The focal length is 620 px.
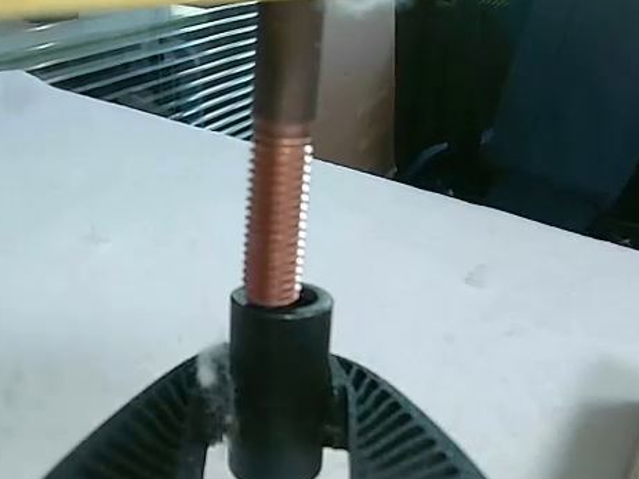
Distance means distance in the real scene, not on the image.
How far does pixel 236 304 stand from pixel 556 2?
1.299 feet

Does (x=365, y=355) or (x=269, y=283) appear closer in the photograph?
(x=269, y=283)

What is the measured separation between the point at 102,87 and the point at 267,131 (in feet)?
2.793

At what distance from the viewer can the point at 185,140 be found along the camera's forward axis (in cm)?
54.8

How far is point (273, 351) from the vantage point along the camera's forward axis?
11.4 cm

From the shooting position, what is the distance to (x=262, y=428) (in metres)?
0.118

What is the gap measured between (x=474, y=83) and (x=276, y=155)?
509 mm

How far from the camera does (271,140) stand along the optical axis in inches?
4.09

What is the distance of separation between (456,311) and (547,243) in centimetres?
9.9

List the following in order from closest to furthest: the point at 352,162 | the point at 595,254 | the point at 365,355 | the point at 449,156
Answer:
1. the point at 365,355
2. the point at 595,254
3. the point at 449,156
4. the point at 352,162

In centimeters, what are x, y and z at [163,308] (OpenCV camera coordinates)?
(-8.6, 3.8, 34.0)

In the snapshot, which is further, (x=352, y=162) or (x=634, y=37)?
(x=352, y=162)

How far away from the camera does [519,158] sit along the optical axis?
0.458 meters

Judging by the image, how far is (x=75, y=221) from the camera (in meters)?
0.421

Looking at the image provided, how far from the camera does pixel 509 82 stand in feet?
1.502

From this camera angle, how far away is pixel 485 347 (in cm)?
31.4

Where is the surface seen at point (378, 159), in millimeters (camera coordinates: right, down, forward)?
(131, -177, 1392)

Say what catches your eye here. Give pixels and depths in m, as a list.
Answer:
- black sleeve (279, 381): 0.115 m
